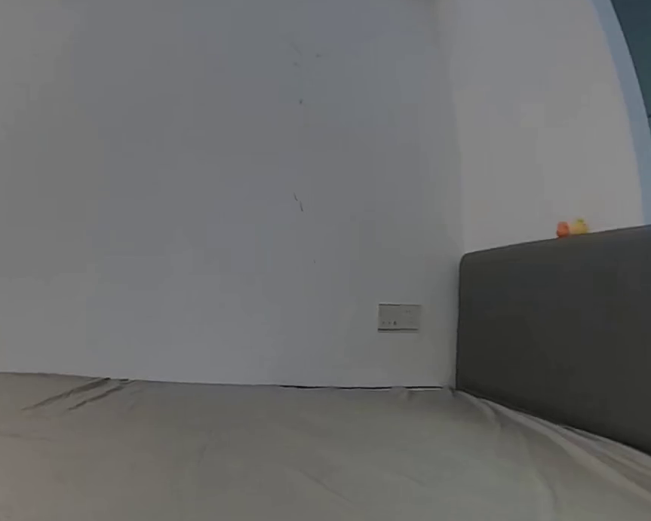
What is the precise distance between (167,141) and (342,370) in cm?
101.7

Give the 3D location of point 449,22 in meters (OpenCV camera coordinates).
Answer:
(0.605, -1.026, 1.719)

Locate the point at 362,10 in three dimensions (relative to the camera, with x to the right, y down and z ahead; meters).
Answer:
(0.227, -1.063, 1.693)

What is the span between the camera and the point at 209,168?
56.73 inches

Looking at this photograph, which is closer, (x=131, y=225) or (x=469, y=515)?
(x=469, y=515)

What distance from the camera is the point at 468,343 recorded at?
1533 millimetres

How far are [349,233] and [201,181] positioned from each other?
0.550 metres

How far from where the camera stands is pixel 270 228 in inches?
58.36

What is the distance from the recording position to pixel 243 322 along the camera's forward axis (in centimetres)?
142.5

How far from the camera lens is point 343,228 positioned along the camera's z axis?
1558 millimetres

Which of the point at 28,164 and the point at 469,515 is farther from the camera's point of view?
the point at 28,164

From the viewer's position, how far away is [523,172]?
1.367 m

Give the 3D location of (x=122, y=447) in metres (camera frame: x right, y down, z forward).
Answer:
(-0.378, 0.363, 0.707)

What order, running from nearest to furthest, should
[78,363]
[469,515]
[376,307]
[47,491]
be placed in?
[47,491] → [469,515] → [78,363] → [376,307]

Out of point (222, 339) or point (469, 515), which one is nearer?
point (469, 515)

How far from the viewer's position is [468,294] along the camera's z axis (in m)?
1.561

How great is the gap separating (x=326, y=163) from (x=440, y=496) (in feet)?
3.921

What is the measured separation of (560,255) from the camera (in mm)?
1122

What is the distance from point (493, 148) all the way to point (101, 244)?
1.430 metres

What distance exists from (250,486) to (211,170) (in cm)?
110.4

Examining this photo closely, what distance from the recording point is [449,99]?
1.749 metres

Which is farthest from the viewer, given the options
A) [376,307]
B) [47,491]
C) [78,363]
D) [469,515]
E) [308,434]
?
[376,307]

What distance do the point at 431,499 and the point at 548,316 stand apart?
741mm
